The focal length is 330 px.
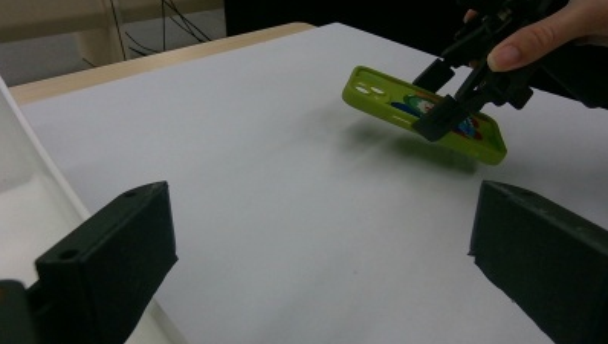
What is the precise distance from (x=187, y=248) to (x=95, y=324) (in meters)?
0.168

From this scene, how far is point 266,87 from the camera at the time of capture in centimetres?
43.6

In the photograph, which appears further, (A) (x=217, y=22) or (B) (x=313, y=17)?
(A) (x=217, y=22)

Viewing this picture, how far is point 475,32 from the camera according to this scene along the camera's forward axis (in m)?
0.289

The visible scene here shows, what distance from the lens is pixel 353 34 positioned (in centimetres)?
61.1

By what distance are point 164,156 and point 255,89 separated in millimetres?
173

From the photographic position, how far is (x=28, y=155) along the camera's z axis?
0.236 meters

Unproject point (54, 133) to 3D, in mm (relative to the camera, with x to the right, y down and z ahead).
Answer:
(-237, -36, 306)

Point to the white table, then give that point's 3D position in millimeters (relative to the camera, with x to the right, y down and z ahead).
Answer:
(278, 217), at (-20, 35, 256)

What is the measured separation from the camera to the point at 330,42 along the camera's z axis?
22.72 inches

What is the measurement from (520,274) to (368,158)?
0.259 meters

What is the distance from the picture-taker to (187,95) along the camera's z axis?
15.46 inches

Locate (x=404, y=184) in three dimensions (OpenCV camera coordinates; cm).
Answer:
(9.3, 1.1, 31.0)

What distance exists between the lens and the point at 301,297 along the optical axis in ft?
0.674

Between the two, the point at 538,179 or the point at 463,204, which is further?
the point at 538,179

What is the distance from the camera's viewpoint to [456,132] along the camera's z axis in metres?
0.289

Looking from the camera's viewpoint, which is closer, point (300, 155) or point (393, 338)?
point (393, 338)

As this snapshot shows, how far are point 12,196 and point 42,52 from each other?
2.333 m
